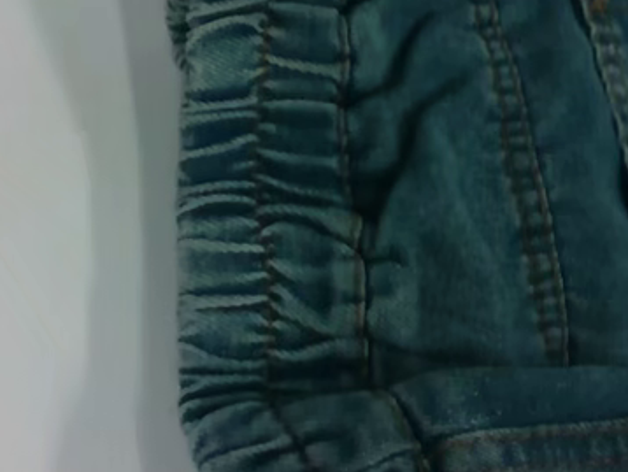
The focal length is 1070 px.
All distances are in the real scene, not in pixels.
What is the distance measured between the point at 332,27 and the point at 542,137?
71mm

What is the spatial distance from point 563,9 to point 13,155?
6.57 inches

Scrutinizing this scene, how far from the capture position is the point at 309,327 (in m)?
0.244

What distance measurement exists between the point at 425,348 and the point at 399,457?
30mm

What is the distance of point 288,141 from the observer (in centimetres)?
25.1

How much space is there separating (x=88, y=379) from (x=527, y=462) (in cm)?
10.0

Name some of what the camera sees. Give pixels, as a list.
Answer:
- puckered band [269,232]

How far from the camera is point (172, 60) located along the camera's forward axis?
253 millimetres

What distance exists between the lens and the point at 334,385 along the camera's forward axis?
24.3cm

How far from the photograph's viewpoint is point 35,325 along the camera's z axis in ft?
0.731

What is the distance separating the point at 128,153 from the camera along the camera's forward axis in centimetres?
24.2

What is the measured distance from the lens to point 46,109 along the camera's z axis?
0.773 ft

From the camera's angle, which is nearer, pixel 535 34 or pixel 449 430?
pixel 449 430

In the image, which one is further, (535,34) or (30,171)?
(535,34)

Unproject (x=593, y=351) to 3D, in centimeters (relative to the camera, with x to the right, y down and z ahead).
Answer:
(7.2, 3.0, 27.9)

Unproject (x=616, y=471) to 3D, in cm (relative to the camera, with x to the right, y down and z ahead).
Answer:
(7.0, 5.5, 25.2)

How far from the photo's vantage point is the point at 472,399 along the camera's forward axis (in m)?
0.250
